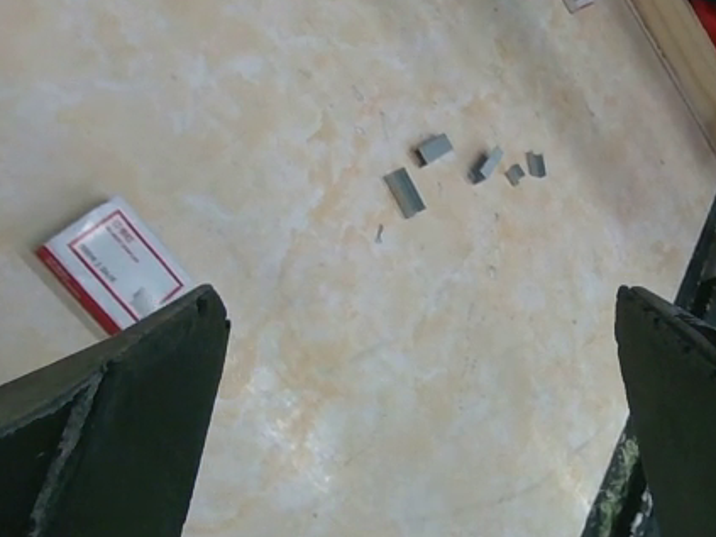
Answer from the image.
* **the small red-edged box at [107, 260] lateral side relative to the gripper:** left
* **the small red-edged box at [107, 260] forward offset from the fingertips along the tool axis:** 0.078 m
